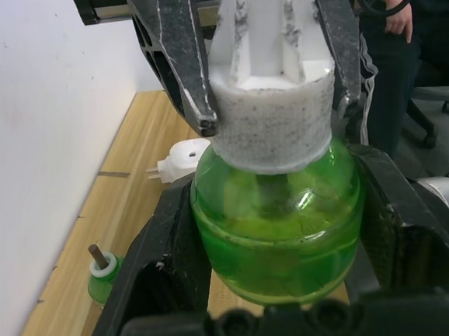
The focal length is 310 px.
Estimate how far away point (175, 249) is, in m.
0.063
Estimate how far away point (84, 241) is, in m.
0.328
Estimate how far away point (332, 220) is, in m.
0.068
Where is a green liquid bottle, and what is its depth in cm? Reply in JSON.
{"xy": [280, 234], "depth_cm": 6.6}
